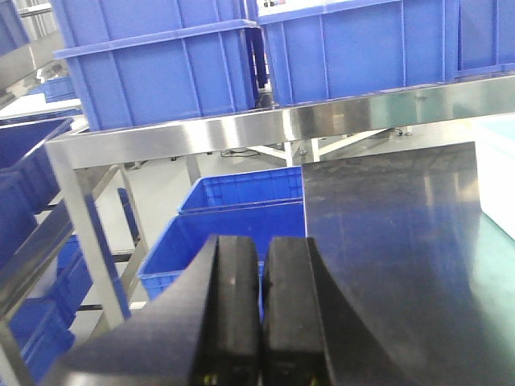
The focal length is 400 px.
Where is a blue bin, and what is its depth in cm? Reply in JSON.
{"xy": [349, 47], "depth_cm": 69.9}
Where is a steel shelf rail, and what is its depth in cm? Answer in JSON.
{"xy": [74, 153], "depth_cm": 75.2}
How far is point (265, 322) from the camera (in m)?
0.085
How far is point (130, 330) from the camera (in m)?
0.070
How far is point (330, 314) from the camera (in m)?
0.083
